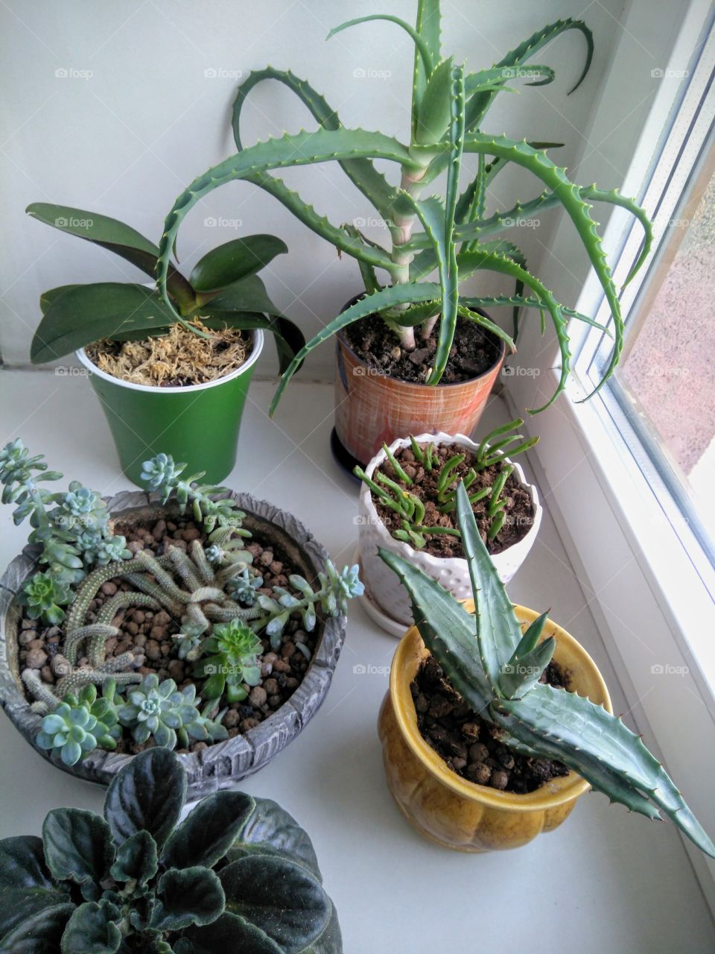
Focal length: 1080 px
Input: Between the yellow ceramic pot at [459, 796] and the green plastic pot at [176, 418], which is at greater depth? Tell me briefly.
Output: The green plastic pot.
Input: Let me know the depth of the white ceramic pot at [422, 559]. Tell me briefly.
Output: The depth is 64.9 centimetres.
Input: Need depth of the green house plant at [143, 317] from the camera. Tell me briefly.
Output: Its depth is about 70.3 centimetres.
Input: Camera distance of the spot at [229, 16]? Tell me briefly.
Output: Maybe 68.6 centimetres.
Input: Looking at this photo, what's the depth of the spot at [241, 322]? Tell me briefly.
Output: Maybe 73.9 centimetres.
Input: In this picture, how far from the camera is the spot at [13, 762]? Tell me briefly.
Output: Estimated at 65.4 centimetres.
Input: Estimate the distance that separates the yellow ceramic pot at [459, 796] and the green plastic pot at [176, 418]. Tell me briefly.
Output: Roughly 31.1 centimetres in a straight line.
Input: Compute the depth of the spot at [652, 486] in camera coordinates. Tell me briefly.
Output: The camera is 72.2 centimetres from the spot at [652, 486].
